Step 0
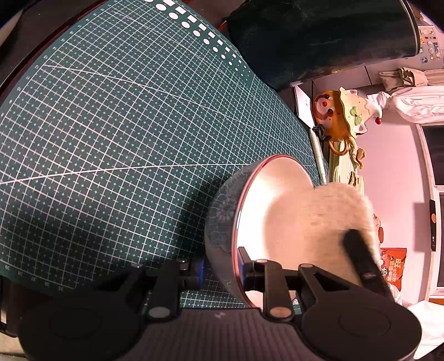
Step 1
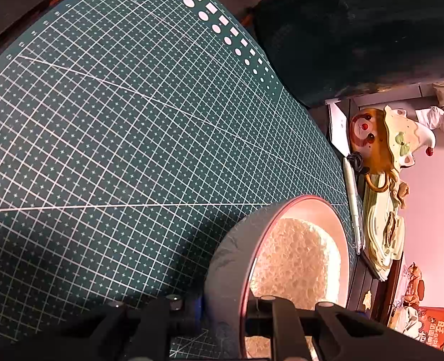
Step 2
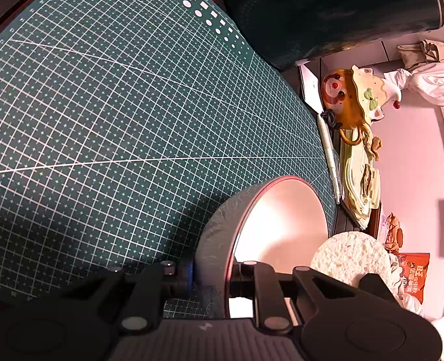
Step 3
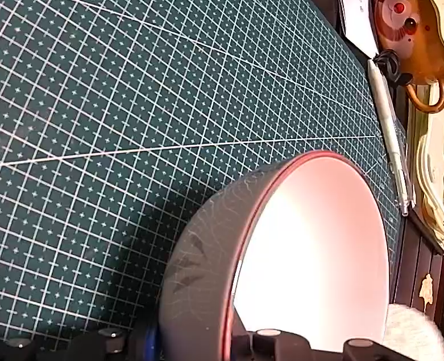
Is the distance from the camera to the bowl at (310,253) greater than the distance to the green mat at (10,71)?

yes

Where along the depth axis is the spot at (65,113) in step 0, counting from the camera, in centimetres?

9.5 centimetres

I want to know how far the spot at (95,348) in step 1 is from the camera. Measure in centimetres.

5.6 centimetres

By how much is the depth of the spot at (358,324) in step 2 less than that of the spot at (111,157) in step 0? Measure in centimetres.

7.0 centimetres

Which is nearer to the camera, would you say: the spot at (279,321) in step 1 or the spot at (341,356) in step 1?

the spot at (341,356) in step 1

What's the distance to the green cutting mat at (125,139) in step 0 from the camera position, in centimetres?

12.7 centimetres

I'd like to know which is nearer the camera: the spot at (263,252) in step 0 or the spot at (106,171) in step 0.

the spot at (106,171) in step 0

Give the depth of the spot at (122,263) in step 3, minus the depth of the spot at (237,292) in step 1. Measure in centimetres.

5.1 centimetres

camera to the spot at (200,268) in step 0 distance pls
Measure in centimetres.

10.9 centimetres

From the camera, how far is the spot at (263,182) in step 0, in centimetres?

18.3 centimetres

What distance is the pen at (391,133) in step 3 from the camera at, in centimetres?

31.3 centimetres

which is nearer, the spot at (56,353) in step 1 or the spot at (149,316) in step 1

the spot at (56,353) in step 1

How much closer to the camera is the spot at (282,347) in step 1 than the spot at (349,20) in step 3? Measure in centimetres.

24.0 centimetres

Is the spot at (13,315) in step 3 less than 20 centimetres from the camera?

yes

